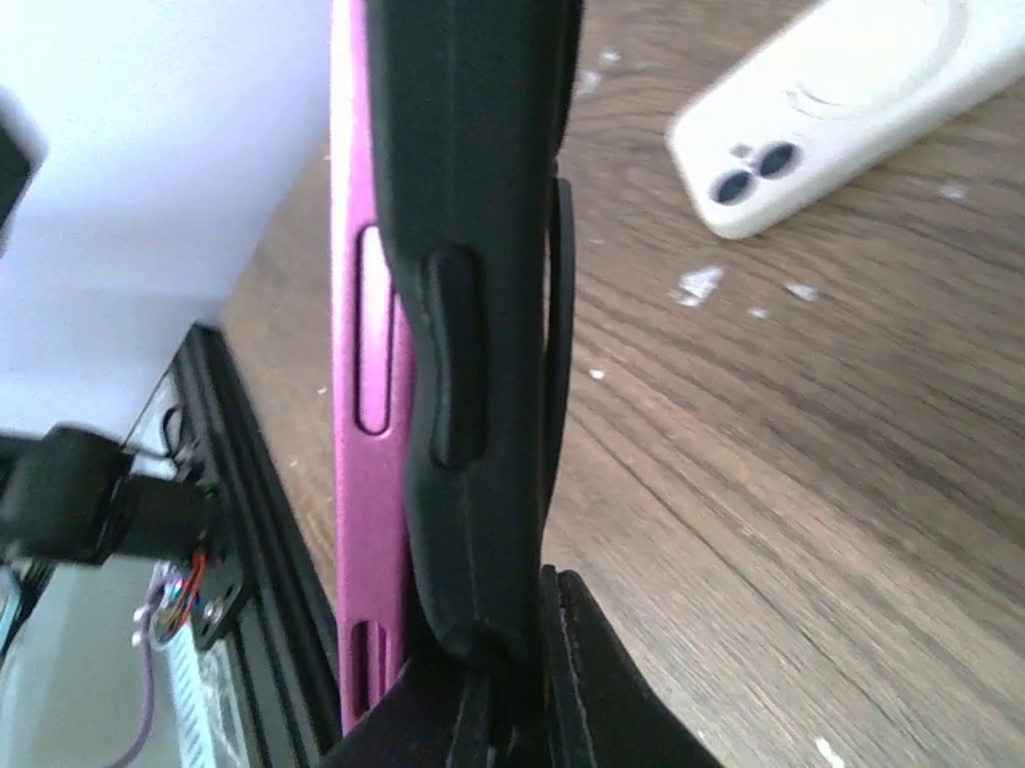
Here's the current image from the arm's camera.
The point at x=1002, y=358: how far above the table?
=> 0.0 cm.
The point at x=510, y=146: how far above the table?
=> 19.0 cm.
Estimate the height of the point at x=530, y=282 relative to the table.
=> 18.3 cm.
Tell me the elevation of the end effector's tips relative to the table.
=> 13.6 cm.
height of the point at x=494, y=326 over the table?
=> 18.4 cm.
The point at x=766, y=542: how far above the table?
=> 0.0 cm.
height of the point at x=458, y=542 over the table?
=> 17.4 cm.
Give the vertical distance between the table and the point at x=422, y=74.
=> 19.6 cm.
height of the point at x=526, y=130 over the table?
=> 19.0 cm.
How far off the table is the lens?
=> 21.1 cm.
